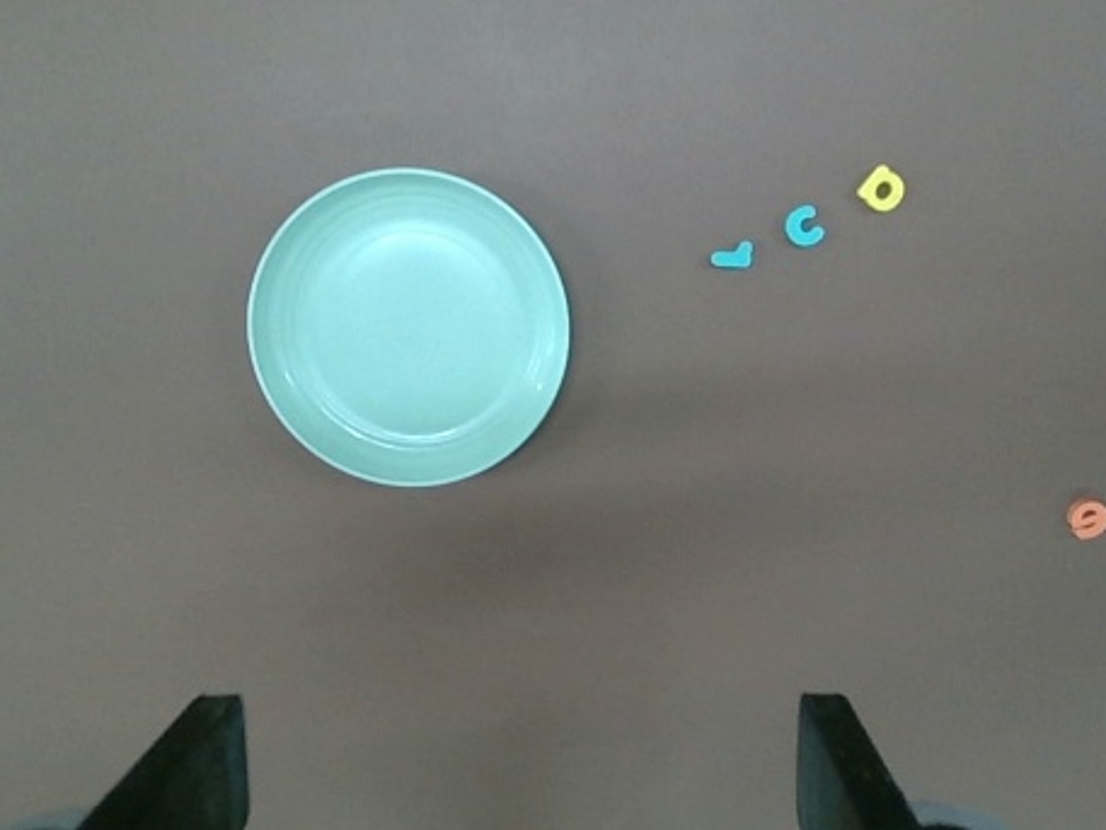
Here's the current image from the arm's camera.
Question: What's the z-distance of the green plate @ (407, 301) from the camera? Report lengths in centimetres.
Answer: From where the picture was taken, the green plate @ (407, 301) is about 59.3 cm away.

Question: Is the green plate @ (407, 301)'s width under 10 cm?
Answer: No.

